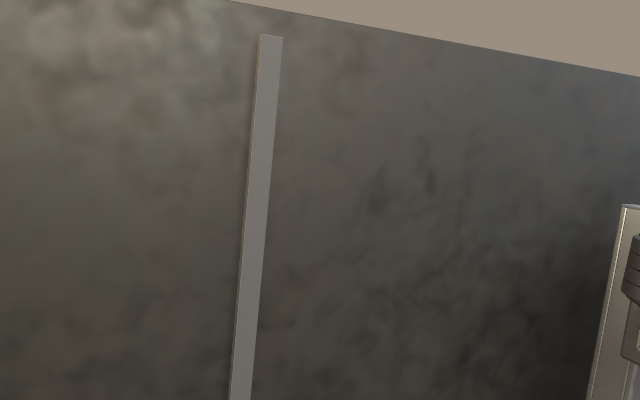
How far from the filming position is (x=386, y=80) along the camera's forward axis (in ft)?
3.413

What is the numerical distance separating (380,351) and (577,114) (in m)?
0.696

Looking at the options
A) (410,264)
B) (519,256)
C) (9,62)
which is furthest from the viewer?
(519,256)

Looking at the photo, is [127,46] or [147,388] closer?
[127,46]

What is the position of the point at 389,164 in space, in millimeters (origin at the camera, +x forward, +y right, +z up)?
(1074, 138, 71)

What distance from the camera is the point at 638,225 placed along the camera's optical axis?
981mm

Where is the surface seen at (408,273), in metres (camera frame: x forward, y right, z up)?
(1.134, 0.186, -0.155)

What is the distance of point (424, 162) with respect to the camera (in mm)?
1103

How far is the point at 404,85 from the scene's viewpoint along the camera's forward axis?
1.056 meters

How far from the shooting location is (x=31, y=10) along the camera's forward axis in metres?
0.807

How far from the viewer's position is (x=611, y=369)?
1.019 meters

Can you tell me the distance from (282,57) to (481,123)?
45.4 cm

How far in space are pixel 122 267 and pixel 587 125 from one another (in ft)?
3.443

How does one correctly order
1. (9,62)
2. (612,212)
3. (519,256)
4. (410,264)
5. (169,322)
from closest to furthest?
(9,62)
(169,322)
(410,264)
(519,256)
(612,212)

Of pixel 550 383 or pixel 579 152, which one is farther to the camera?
pixel 550 383

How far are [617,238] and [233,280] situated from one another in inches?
28.60

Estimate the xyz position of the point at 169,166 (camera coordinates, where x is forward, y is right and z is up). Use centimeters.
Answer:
(91.9, -25.6, 5.7)

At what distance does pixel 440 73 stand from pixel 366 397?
2.271ft

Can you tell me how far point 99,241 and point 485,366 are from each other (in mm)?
893

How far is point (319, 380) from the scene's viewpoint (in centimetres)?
109.9

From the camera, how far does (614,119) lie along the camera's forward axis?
1.274 m

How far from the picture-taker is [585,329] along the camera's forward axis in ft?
4.456

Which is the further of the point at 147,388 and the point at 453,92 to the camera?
the point at 453,92
